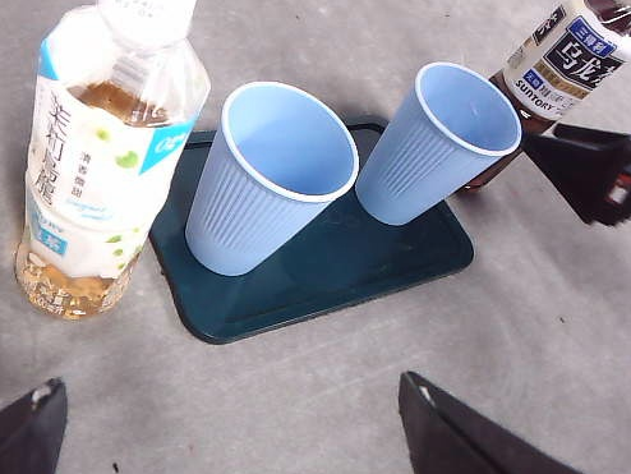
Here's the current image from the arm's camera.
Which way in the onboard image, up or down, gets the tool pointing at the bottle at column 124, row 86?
up

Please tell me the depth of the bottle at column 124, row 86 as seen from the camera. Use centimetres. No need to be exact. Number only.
20

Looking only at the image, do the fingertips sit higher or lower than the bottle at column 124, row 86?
lower

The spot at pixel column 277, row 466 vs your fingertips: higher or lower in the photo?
lower

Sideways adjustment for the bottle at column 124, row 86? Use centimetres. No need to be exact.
left by 4

